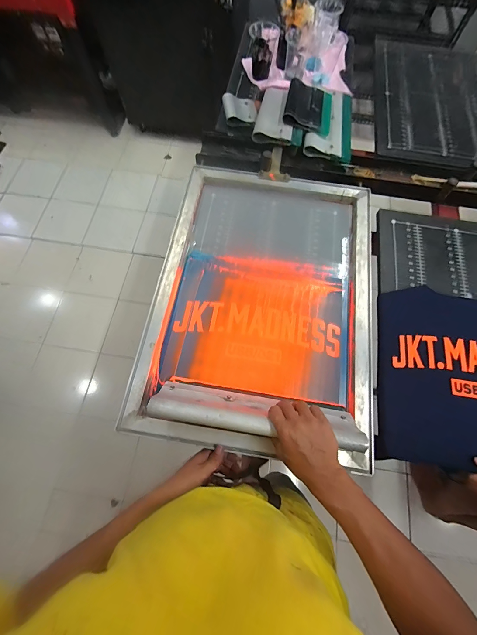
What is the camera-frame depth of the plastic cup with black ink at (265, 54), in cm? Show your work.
Edge pixels: (267, 20), (254, 79)
Physical size across the line of sight ~ 18.4 cm
Size in the image = sqrt((267 - 254)**2 + (79 - 20)**2) = 60 px
Focal length ~ 280 px
Distance from the camera = focal length * physical size / size in the image = 280 * 18.4 / 60 = 85.9 cm
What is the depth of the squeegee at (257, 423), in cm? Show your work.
Edge pixels: (151, 397), (366, 435)
Physical size across the line of sight ~ 37.0 cm
Size in the image = sqrt((366 - 151)**2 + (435 - 397)**2) = 218 px
Distance from the camera = focal length * physical size / size in the image = 280 * 37.0 / 218 = 47.5 cm
